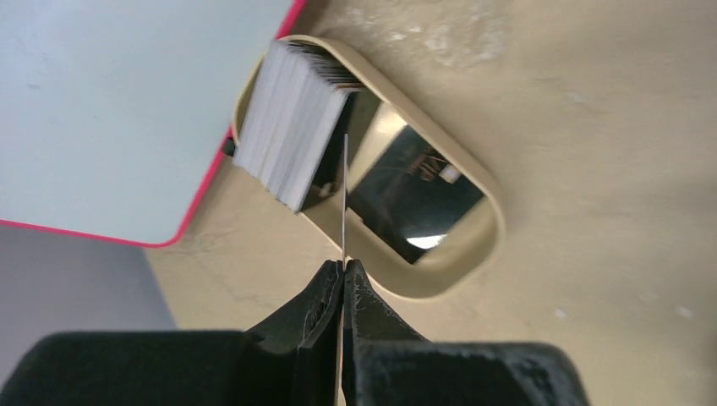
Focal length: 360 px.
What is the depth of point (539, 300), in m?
0.261
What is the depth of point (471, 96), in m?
0.227
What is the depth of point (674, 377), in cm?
24.8
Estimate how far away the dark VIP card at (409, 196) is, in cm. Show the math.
Physical size ≈ 7.0 cm
Endpoints: (375, 164), (447, 230)
Size in the image = √((447 - 375)² + (230 - 164)²) = 98 px
Distance from the camera = focal length × physical size / size in the image = 360 × 7.0 / 98 = 25.7 cm
